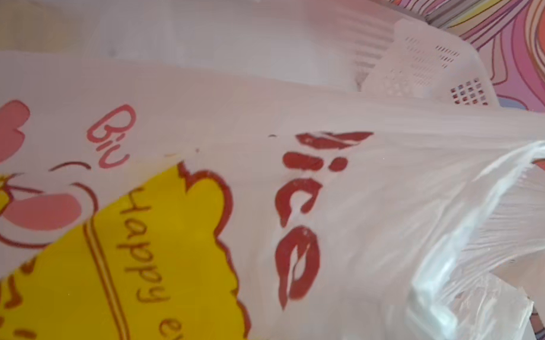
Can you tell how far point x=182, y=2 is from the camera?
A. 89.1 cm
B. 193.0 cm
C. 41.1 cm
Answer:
C
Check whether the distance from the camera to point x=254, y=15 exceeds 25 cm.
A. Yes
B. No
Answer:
A
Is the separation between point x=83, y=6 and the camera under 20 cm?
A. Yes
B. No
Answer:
B
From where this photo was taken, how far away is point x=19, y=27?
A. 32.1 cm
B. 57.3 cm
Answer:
A
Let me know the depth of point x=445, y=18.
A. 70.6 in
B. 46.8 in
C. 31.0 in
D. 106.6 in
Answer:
C
